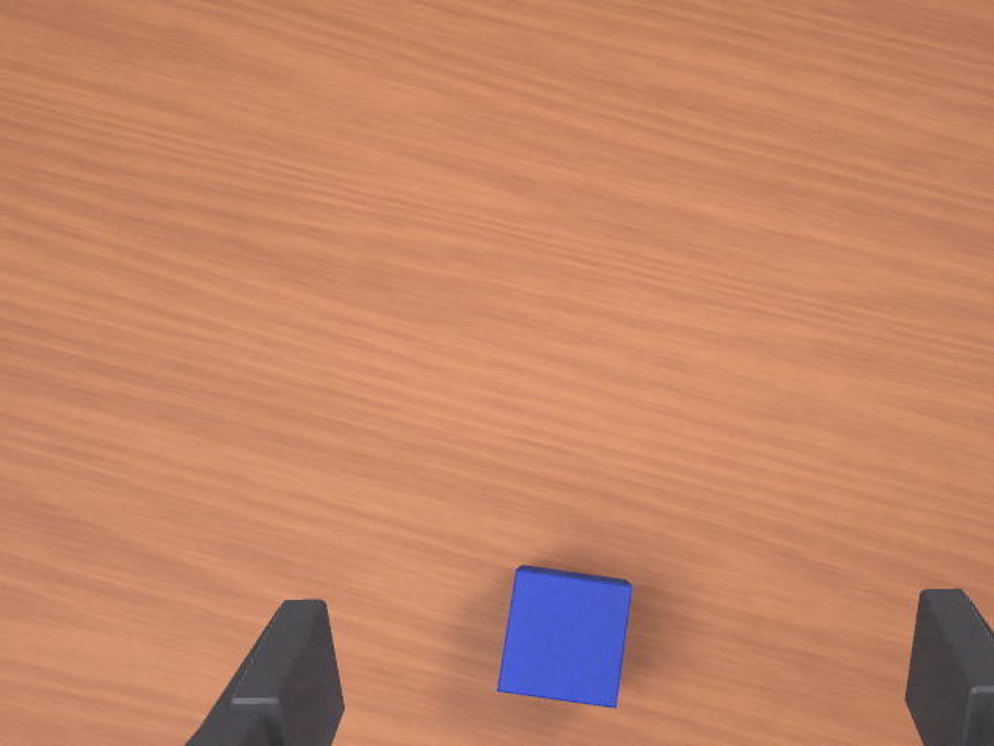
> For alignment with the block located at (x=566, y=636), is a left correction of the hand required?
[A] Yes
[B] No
[A] Yes
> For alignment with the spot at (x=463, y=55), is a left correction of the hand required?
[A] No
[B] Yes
[B] Yes
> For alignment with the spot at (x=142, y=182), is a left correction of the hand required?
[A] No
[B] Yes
[B] Yes
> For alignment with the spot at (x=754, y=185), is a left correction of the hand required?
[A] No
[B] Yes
[A] No
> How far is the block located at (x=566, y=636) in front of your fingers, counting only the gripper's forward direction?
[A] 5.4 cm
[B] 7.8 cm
[B] 7.8 cm
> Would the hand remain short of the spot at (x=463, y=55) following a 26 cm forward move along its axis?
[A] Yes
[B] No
[B] No
